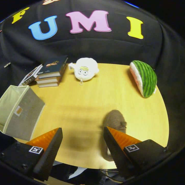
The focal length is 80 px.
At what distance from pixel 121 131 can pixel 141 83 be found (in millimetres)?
311

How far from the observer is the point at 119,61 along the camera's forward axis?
761 mm

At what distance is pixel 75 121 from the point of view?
0.350m

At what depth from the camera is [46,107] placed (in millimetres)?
411

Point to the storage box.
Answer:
(18, 111)

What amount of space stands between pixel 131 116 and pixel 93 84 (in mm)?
302

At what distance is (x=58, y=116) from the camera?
0.370m

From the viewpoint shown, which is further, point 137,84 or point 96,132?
point 137,84

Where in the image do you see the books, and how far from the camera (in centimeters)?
(50, 72), 44.5 centimeters

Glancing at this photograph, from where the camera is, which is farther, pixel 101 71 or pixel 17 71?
pixel 17 71

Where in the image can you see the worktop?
[83,102]

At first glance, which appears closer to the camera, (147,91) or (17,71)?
(147,91)

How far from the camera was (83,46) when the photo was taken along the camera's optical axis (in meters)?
0.655

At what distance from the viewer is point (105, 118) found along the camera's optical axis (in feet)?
1.166

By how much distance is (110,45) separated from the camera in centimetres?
63.2

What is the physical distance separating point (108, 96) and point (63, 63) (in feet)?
1.235

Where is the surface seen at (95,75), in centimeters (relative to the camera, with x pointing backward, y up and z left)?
(-57.2, 13.3, -2.2)

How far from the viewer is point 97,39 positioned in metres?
0.591

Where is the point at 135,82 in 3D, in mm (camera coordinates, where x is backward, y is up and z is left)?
(-511, 77, -287)

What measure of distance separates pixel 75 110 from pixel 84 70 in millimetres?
270
